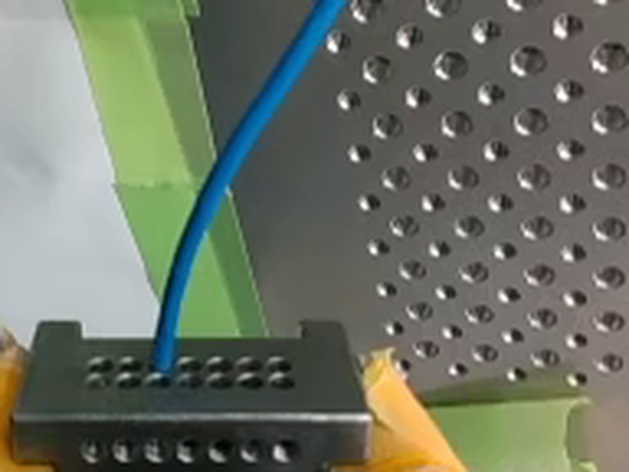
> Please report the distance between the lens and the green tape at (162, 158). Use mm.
about 332 mm
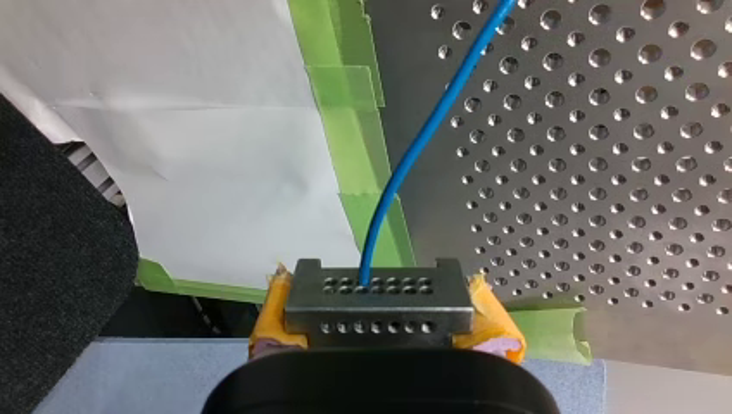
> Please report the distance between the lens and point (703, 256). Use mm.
about 290 mm
